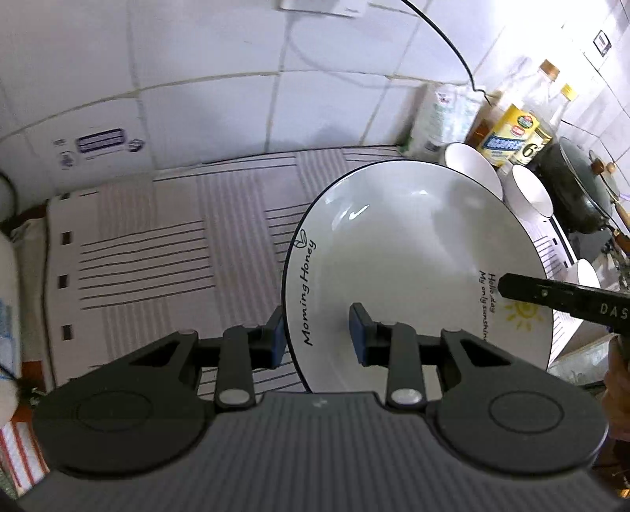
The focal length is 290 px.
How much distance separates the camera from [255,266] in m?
0.30

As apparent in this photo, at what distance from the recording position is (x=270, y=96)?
30.2cm

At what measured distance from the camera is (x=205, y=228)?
308mm

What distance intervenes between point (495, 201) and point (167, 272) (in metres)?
0.31

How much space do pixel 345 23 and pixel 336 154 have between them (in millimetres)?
192

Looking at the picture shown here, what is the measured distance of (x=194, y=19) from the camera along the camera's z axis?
7.29 inches

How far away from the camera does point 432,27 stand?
10.28 inches

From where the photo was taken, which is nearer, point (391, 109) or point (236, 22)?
point (236, 22)

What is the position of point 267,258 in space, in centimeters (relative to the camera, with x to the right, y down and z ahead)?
(-5.2, 1.5, 31.1)

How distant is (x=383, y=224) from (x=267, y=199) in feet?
0.63

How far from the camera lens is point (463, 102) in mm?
359

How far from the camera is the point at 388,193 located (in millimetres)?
185

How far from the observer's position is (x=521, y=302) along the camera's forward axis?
0.17 m

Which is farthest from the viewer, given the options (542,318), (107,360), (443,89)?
(443,89)

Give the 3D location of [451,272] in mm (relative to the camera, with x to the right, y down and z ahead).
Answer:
(93, 19, 188)

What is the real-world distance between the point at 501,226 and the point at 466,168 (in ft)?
0.90

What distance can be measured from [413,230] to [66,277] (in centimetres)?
34.9

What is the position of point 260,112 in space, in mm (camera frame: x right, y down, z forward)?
(-66, -156, 319)

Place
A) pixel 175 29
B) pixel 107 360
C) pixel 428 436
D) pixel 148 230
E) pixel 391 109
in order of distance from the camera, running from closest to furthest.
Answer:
pixel 428 436 → pixel 175 29 → pixel 107 360 → pixel 148 230 → pixel 391 109

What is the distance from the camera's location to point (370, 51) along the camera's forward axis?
28.2 centimetres

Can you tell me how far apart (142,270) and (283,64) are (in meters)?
0.26

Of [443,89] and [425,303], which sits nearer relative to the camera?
[425,303]

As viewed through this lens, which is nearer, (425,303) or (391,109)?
(425,303)
